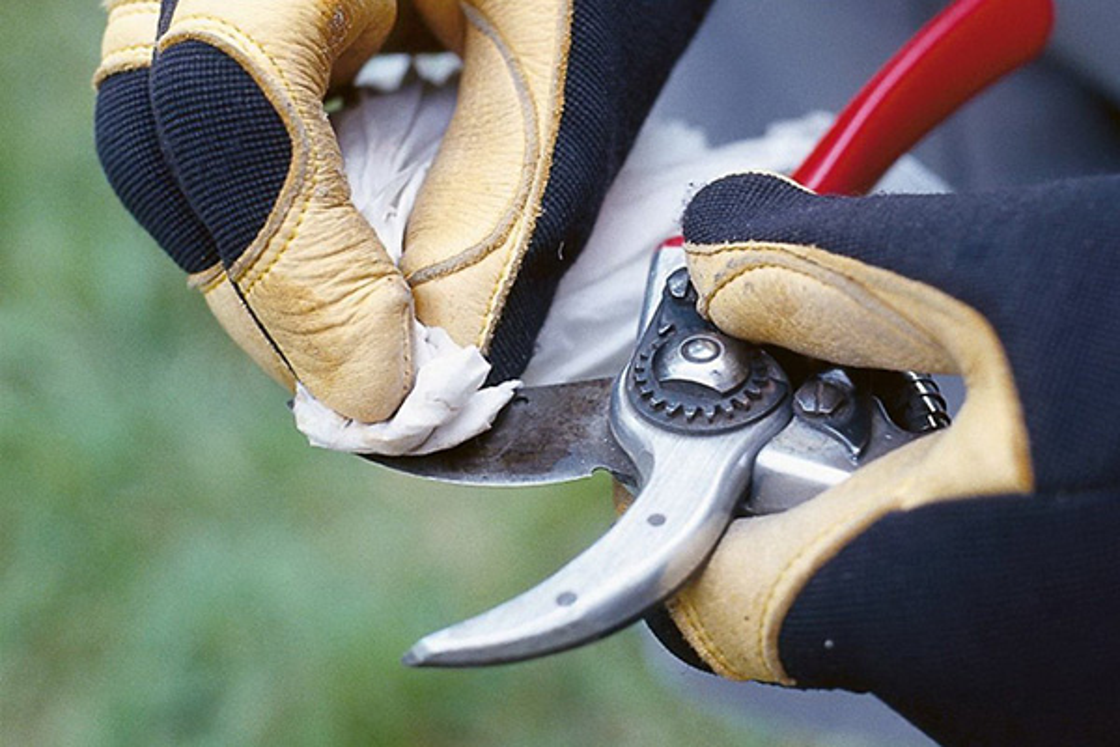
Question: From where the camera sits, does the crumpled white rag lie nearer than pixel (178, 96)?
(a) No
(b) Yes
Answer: a

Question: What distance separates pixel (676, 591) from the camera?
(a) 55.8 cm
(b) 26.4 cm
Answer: b

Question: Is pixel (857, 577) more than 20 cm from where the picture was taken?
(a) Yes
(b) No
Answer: a

